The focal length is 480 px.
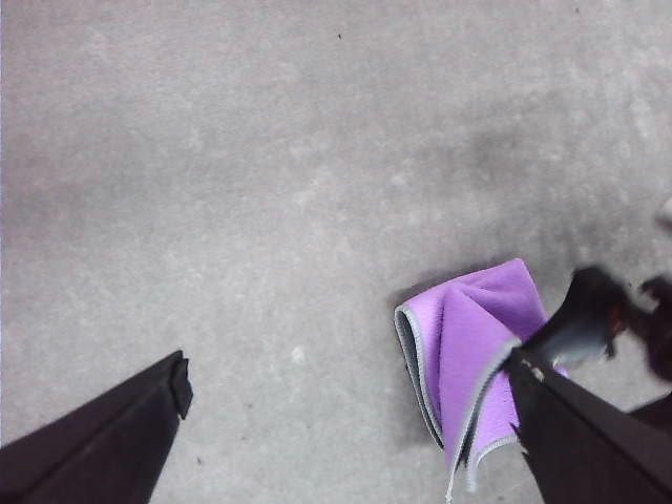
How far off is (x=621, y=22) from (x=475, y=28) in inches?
6.26

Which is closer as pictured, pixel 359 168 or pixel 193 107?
pixel 193 107

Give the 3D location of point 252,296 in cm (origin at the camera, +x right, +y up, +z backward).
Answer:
(-6.4, -3.0, -31.7)

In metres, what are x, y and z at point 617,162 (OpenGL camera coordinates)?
(0.236, 0.078, -0.423)

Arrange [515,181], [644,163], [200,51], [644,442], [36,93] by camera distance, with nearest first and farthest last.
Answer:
1. [644,442]
2. [36,93]
3. [200,51]
4. [515,181]
5. [644,163]

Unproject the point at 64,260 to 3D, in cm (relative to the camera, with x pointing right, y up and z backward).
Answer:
(-17.0, -0.6, -28.6)

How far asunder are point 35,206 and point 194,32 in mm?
151

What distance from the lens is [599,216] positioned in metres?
0.410

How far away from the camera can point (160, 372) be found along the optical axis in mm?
109

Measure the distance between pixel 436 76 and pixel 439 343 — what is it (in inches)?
8.15

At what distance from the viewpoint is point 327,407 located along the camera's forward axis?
1.063 feet

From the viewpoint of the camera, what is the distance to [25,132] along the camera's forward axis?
0.936 ft

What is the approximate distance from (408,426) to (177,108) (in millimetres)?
269

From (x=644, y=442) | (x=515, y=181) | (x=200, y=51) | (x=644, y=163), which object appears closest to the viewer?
(x=644, y=442)

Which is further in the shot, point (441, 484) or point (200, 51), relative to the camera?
point (441, 484)

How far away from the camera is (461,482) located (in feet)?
1.140

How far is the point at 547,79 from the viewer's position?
409 mm

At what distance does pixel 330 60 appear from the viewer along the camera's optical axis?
0.350m

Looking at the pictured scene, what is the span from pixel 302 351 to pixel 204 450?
8.5cm

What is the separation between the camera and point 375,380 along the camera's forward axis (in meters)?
0.336

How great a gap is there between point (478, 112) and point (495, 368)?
209mm

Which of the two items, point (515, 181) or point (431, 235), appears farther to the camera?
point (515, 181)

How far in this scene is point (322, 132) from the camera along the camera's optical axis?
1.125 feet
